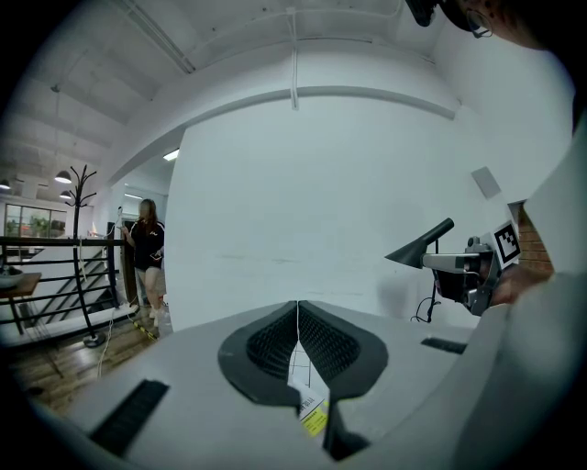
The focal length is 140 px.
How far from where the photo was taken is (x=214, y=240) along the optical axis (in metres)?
0.79

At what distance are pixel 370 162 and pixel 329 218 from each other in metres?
0.39

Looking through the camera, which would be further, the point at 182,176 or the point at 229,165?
the point at 182,176

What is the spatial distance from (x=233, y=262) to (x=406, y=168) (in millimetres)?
1127

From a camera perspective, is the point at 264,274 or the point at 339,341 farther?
the point at 264,274

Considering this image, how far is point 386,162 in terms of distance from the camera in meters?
0.63

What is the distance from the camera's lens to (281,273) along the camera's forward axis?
27.68 inches

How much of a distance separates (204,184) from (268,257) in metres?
0.67

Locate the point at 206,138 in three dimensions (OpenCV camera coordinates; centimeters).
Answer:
(-68.8, -75.3, 85.4)

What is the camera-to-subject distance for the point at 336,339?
0.06m

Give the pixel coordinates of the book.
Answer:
[312,416]

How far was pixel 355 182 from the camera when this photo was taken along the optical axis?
2.158ft

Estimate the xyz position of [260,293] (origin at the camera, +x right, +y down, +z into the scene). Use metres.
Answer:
(-0.184, 0.327, 0.716)

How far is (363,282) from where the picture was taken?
62.7cm

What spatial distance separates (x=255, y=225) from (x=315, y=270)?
39.7cm

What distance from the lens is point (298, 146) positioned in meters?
0.72

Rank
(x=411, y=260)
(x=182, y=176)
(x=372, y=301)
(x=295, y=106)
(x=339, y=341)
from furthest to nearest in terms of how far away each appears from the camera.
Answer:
1. (x=182, y=176)
2. (x=295, y=106)
3. (x=372, y=301)
4. (x=411, y=260)
5. (x=339, y=341)

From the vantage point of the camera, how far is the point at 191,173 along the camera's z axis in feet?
2.82
